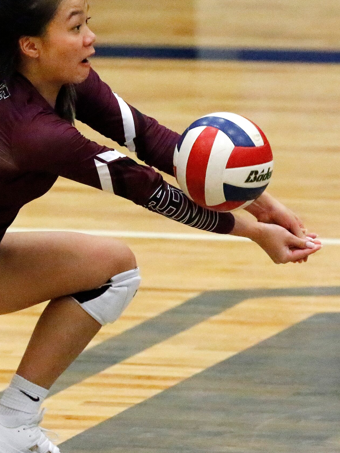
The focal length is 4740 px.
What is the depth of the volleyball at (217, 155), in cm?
900.6
